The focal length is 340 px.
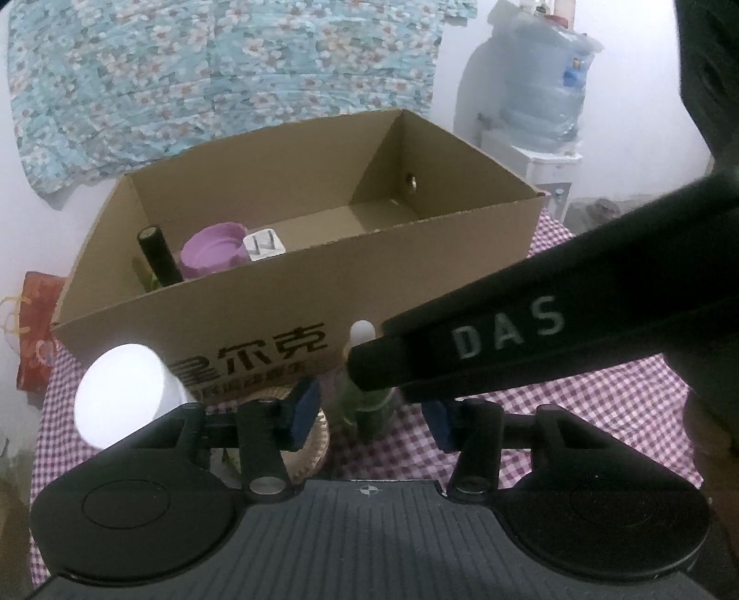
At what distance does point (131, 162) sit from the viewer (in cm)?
73.9

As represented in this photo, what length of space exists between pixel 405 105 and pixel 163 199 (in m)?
0.811

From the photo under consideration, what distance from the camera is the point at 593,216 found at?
1.276m

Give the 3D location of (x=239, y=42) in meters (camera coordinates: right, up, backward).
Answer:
(-0.323, 0.645, -0.628)

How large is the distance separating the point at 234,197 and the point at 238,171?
1.12 inches

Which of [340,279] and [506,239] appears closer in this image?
[340,279]

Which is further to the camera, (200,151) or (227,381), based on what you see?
(200,151)

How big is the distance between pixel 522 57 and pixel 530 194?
0.875 meters

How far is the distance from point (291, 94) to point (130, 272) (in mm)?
742

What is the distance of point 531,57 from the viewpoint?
69.8cm

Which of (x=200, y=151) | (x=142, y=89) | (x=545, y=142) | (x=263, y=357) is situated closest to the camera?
(x=263, y=357)

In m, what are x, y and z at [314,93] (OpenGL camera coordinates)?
(-0.150, 0.560, -0.792)

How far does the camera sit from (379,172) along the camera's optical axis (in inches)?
14.78

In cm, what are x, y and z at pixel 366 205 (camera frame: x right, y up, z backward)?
(-0.5, 11.5, -39.0)

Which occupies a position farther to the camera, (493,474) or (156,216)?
(156,216)

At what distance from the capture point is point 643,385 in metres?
0.213

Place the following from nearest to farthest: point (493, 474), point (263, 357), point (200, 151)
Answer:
point (493, 474) → point (263, 357) → point (200, 151)

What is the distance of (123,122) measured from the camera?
2.125 feet

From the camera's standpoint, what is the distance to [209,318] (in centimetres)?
16.5

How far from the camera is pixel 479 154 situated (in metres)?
0.242

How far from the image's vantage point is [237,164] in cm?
31.1

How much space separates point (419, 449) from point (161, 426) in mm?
160

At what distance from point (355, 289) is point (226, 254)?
7.11 inches
